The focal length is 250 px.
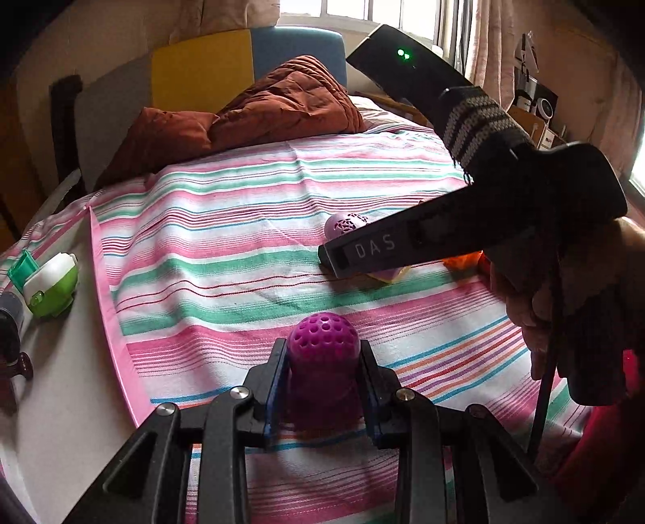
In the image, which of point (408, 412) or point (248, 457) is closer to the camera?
point (408, 412)

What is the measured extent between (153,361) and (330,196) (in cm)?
21.9

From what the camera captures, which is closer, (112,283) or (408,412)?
(408,412)

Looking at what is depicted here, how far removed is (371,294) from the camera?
162 millimetres

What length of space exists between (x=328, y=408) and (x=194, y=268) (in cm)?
13.3

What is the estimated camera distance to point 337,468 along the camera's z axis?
8.7 cm

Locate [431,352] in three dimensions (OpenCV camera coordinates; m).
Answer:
(0.067, 0.042, 0.133)

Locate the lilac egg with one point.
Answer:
(347, 224)

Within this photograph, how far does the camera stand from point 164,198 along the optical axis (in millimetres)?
225

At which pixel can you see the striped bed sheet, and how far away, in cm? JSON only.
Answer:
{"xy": [226, 242], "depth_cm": 19.1}

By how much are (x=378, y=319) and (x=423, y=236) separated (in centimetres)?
8.3

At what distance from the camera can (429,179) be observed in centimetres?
30.6

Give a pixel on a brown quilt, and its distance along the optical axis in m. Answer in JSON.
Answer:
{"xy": [262, 109], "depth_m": 0.326}

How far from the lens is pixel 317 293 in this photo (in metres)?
0.160

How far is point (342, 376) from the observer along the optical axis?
100 millimetres

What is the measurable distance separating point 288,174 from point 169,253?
0.584ft

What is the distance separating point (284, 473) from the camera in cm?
8.4

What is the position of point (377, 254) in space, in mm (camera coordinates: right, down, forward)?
(22, -10, 93)

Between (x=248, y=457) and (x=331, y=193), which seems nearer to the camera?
(x=248, y=457)

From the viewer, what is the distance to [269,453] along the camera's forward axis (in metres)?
0.090
